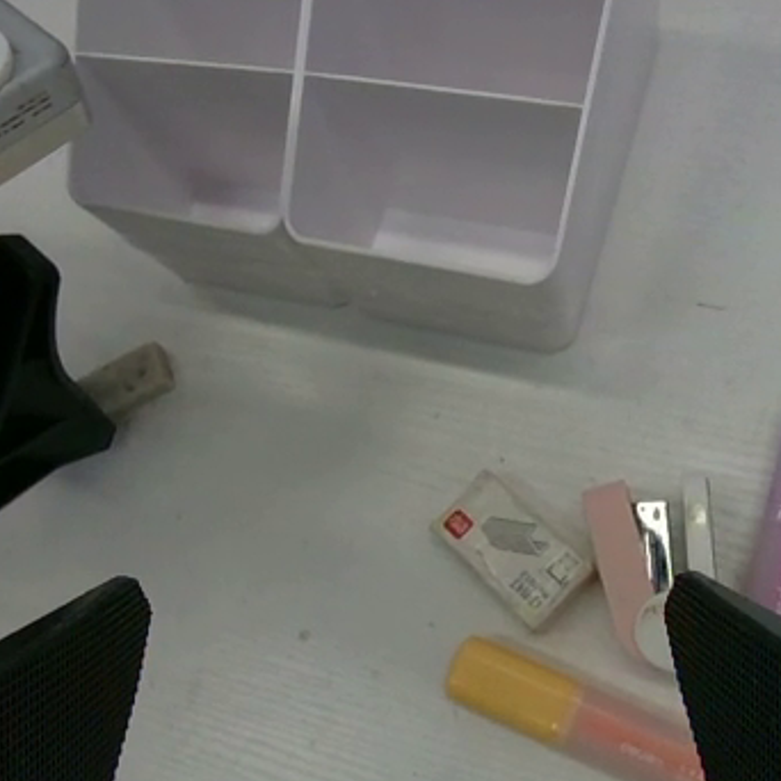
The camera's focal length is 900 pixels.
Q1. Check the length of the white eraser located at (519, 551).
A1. 5.2 centimeters

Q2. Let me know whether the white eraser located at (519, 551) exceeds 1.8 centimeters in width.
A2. Yes

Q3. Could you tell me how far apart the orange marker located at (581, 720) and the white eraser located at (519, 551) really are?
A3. 5.9 centimeters

